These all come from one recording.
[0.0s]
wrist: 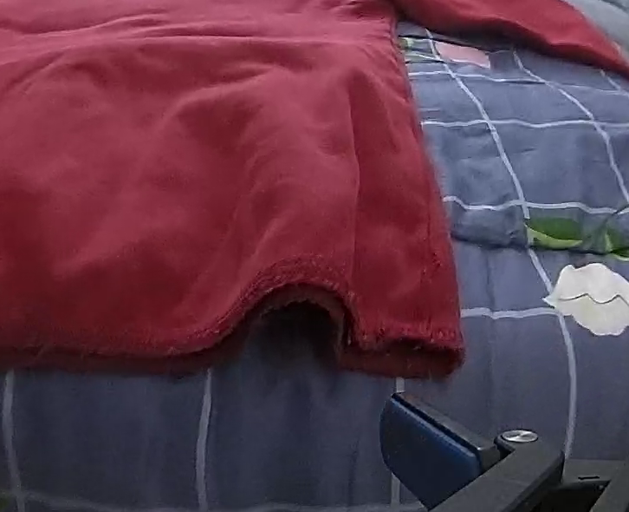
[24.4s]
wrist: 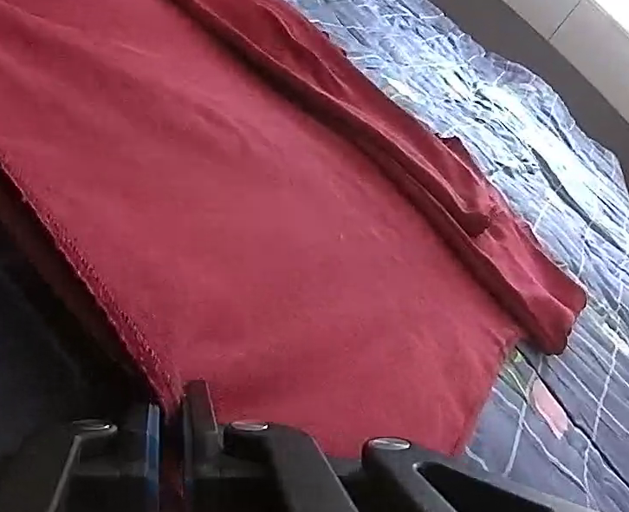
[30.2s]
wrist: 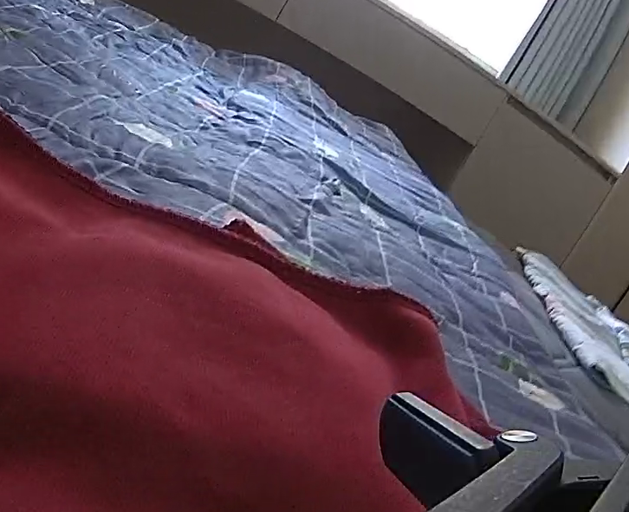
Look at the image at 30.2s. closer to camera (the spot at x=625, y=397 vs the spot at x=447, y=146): spot at x=625, y=397
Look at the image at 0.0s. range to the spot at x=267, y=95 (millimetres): 297
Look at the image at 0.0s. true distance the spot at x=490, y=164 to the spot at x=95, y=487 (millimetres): 236
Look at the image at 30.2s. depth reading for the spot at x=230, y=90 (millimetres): 947
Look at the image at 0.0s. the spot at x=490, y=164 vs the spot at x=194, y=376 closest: spot at x=194, y=376
